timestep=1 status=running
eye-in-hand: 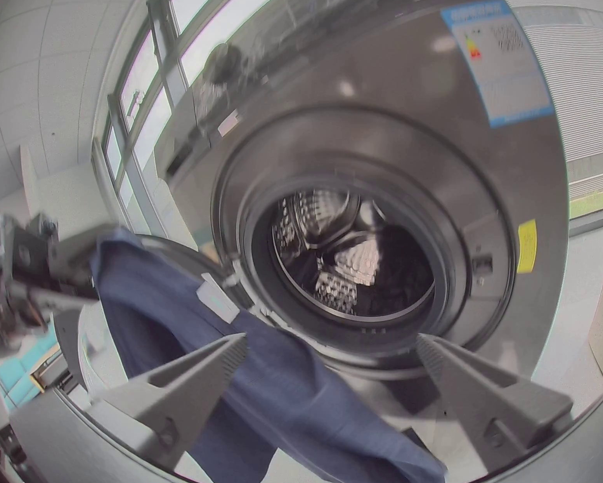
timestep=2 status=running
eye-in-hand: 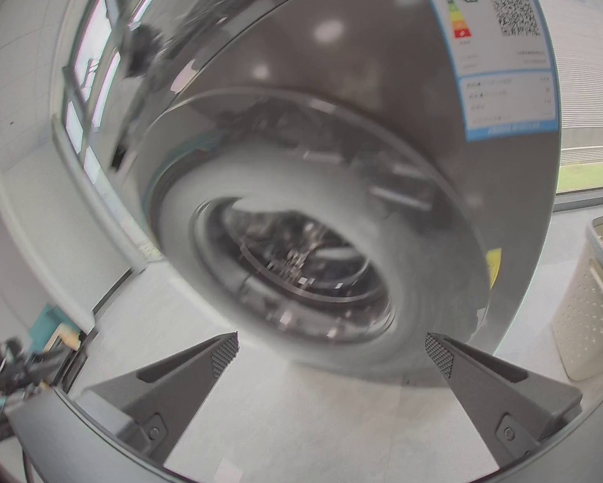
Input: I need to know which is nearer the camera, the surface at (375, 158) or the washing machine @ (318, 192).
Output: surface at (375, 158)
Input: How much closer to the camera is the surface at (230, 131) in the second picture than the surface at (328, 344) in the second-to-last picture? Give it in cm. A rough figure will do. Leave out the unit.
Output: 21
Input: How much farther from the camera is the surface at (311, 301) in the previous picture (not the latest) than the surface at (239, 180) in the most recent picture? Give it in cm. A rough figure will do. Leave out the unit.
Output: 24
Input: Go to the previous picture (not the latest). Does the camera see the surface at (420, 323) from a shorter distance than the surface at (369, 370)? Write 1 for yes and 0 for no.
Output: 1
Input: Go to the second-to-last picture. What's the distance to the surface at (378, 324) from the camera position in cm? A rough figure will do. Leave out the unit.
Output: 36
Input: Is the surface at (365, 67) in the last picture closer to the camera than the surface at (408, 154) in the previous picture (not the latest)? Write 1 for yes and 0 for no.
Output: 1
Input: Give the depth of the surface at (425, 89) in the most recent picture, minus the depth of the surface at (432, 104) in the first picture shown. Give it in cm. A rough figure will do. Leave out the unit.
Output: -5
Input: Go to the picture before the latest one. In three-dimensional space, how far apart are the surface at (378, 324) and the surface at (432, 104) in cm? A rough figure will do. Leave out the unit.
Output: 36
